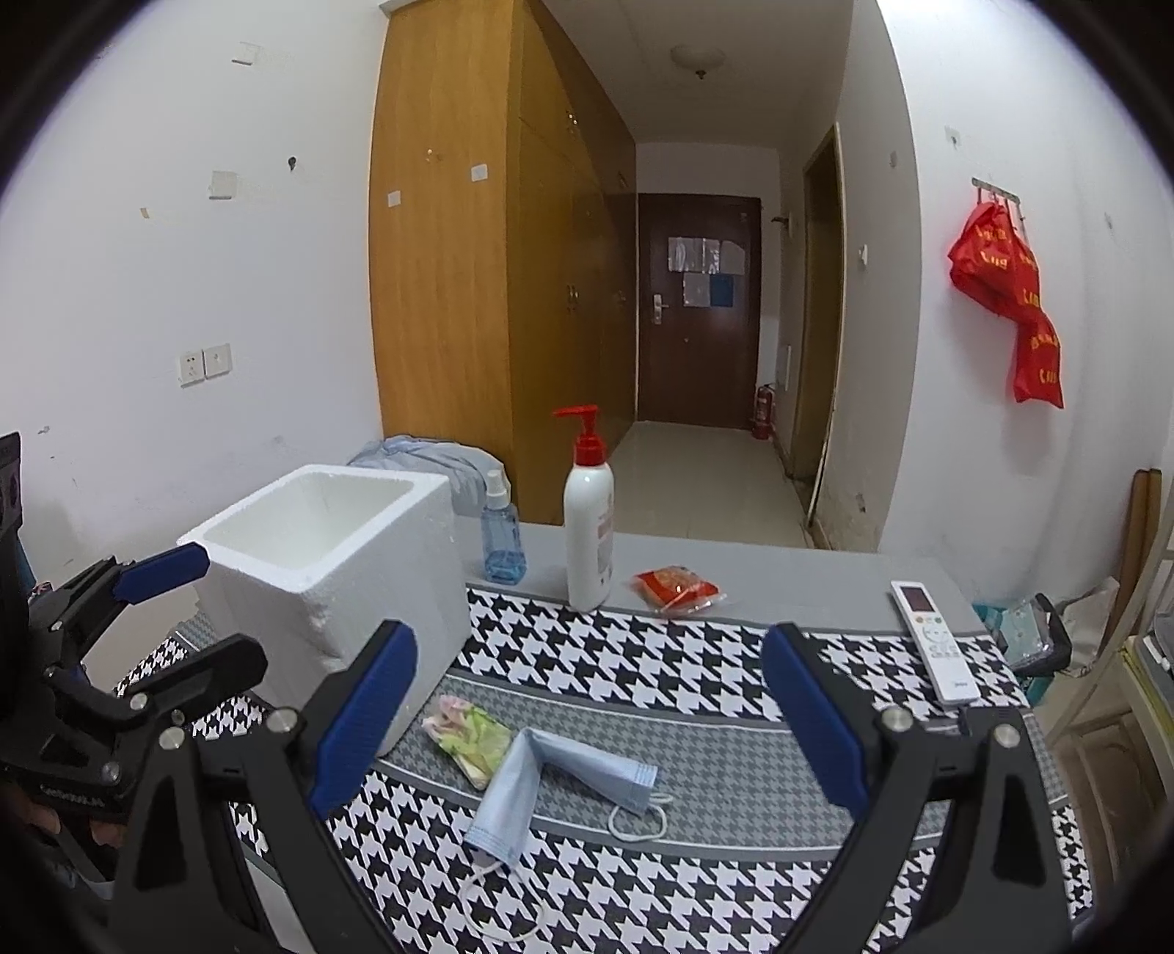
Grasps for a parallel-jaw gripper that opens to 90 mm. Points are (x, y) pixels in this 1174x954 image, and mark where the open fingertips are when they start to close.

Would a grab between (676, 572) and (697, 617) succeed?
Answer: Yes

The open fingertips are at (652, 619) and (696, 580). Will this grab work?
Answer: Yes

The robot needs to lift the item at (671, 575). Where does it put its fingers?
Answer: [[649, 611], [732, 602]]

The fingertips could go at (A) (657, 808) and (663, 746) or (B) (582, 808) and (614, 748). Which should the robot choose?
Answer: B

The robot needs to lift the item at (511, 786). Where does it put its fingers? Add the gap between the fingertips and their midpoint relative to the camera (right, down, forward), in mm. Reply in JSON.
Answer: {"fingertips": [[456, 834], [544, 829]], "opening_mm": 56, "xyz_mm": [-54, 205, 217]}

